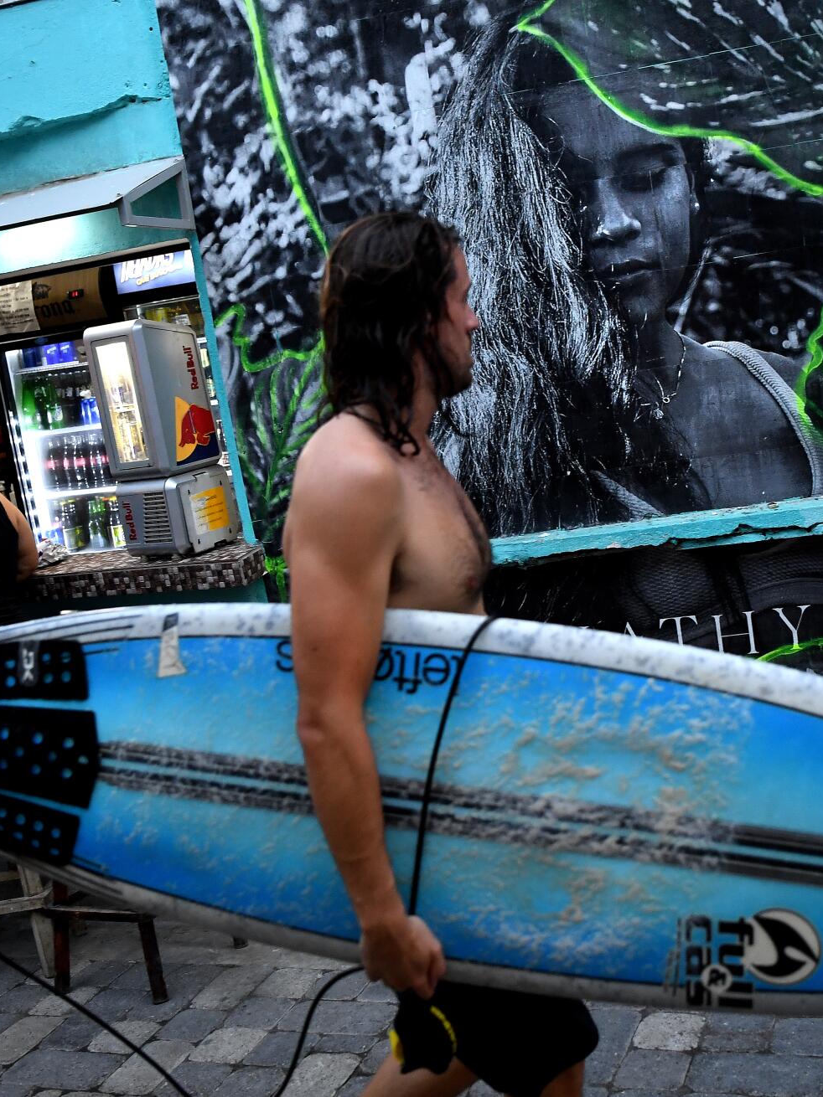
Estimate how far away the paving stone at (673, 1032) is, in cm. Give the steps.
Opposite edges: (636, 1029), (702, 1034)
True size ≈ 18.7 cm
Size in the image = √((702 - 636)² + (1034 - 1029)²) = 66 px
Focal length ≈ 1180 px
Distance = focal length × true size / size in the image = 1180 × 18.7 / 66 = 334.3 cm
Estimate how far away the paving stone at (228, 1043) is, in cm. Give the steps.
Opposite edges: (190, 1060), (266, 1030)
True size ≈ 24.4 cm
Size in the image = √((266 - 190)² + (1060 - 1030)²) = 82 px
Distance = focal length × true size / size in the image = 1180 × 24.4 / 82 = 351.1 cm
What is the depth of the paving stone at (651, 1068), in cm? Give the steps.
Opposite edges: (618, 1070), (687, 1073)
True size ≈ 18.3 cm
Size in the image = √((687 - 618)² + (1073 - 1070)²) = 69 px
Distance = focal length × true size / size in the image = 1180 × 18.3 / 69 = 313.0 cm
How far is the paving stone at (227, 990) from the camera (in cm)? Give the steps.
Opposite edges: (192, 1004), (271, 970)
True size ≈ 29.0 cm
Size in the image = √((271 - 192)² + (1004 - 970)²) = 86 px
Distance = focal length × true size / size in the image = 1180 × 29.0 / 86 = 397.9 cm
